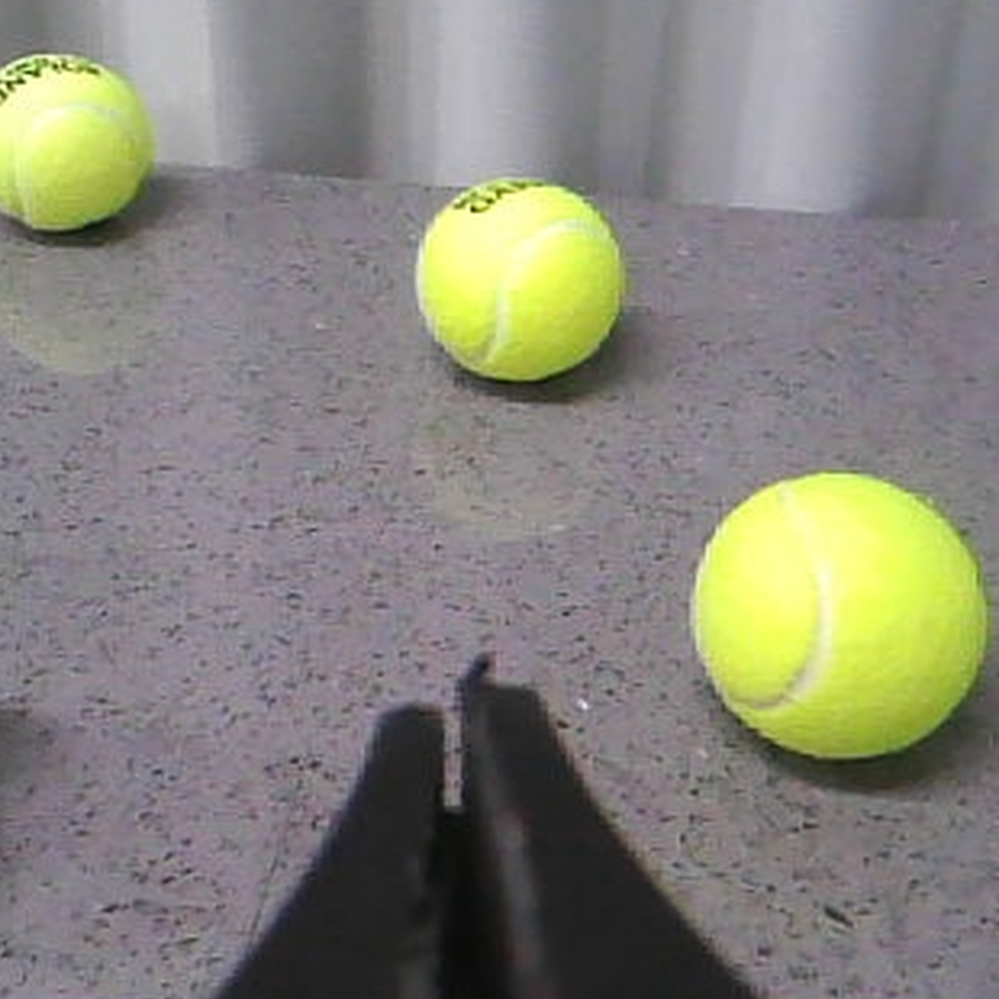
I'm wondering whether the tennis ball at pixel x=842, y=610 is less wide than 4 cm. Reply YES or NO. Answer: NO.
